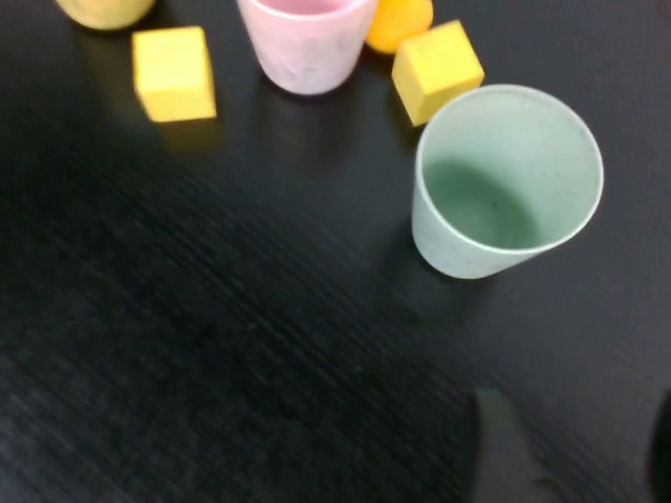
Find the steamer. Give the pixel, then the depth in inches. I don't see the steamer anywhere in the frame.
